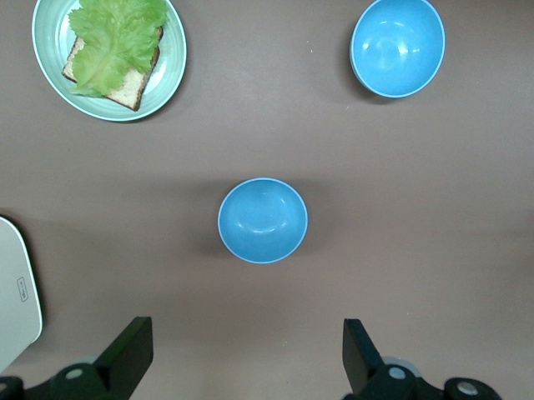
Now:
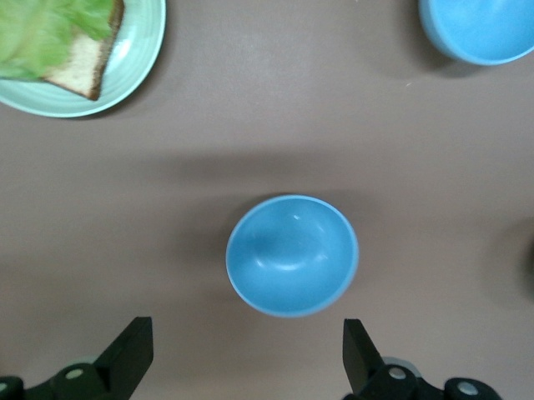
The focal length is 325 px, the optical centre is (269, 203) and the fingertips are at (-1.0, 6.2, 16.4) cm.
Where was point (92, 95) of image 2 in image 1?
[134, 107]
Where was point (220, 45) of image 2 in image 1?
[220, 77]
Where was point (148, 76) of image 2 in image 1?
[172, 96]
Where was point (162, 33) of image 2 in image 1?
[183, 70]
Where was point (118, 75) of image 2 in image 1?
[152, 95]
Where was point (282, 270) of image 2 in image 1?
[258, 233]
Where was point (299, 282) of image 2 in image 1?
[269, 242]
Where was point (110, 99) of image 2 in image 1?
[146, 110]
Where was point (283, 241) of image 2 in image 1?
[258, 212]
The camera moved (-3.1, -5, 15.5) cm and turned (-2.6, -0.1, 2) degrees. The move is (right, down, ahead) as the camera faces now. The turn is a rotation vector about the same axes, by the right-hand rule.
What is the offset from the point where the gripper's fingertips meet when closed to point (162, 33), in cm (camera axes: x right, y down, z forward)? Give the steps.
Match in image 1: (183, 70)
Lens distortion: small
Without the rotation = (183, 70) rotated by (2.6, 0.1, -2) degrees = (177, 56)
Shift in y = 56 - 33 = 23 px
Pixels from centre = 56 - 203 = -147 px
Depth = (focal length × move down - pixels from centre × move ahead) / shift = (325 × (-5) - (-147) × 15.5) / 23 = (-1625 - (-2278.5)) / 23 = 653.5 / 23 = 28.4 cm
Right of the camera ≈ -9.5 cm
Down from the camera ≈ -15.0 cm
Offset = (right, down, depth) - fingertips = (-9.5, -15.0, 28.4) - (-1.0, 6.2, 16.4) = (-8.5, -21.2, 12.0) cm
Between the fingers? no
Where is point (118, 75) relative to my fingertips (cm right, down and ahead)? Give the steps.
Match in image 1: (152, 95)
Lens distortion: small
Without the rotation = (152, 95) rotated by (2.6, 0.1, -2) degrees = (147, 83)
Shift in x = 147 - 118 = 29 px
Pixels from centre = 147 - 269 = -122 px
Depth = (focal length × move right - pixels from centre × move ahead) / shift = (325 × (-3.1) - (-122) × 15.5) / 29 = (-1007.5 - (-1891)) / 29 = 883.5 / 29 = 30.5 cm
Right of the camera ≈ -14.4 cm
Down from the camera ≈ -12.2 cm
Offset = (right, down, depth) - fingertips = (-14.4, -12.2, 30.5) - (-1.0, 6.2, 16.4) = (-13.4, -18.4, 14.1) cm
Between the fingers? no
